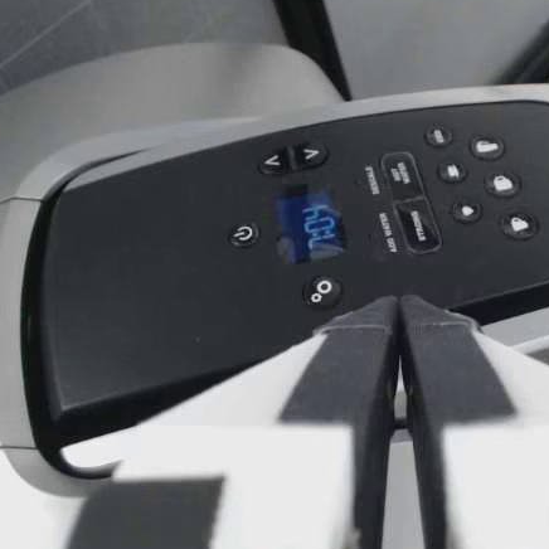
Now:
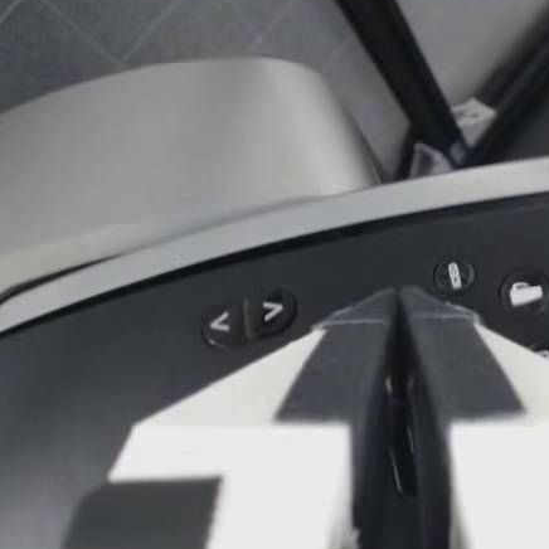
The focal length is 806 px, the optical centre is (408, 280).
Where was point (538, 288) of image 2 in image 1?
[491, 149]
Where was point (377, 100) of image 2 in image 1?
hidden
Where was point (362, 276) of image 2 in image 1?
[364, 142]
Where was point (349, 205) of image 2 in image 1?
[353, 106]
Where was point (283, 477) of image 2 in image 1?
on the gripper
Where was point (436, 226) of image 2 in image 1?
[417, 116]
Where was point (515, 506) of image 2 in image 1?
on the gripper
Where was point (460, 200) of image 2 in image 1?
[433, 104]
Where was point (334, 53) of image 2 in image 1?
hidden
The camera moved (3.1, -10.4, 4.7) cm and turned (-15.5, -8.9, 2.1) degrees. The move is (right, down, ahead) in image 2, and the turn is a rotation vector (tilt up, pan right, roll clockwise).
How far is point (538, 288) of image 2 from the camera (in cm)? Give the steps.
Match in image 1: (491, 149)
Lens distortion: small
Without the rotation = (491, 149) rotated by (15.5, 8.9, -2.1) degrees = (625, -106)
Parallax in y = -106 − 288 = -394 px
Pixels from centre = -106 − 280 = -386 px
Depth = (focal length × move down − pixels from centre × move ahead) / parallax = (806 × (-10.4) − (-386) × 4.7) / (-394) = (-8382.4 − (-1814.2)) / (-394) = -6568.2 / (-394) = 16.7 cm
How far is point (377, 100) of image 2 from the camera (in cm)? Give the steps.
Match in image 1: hidden, so can't triangulate
Depth ≈ 44.2 cm
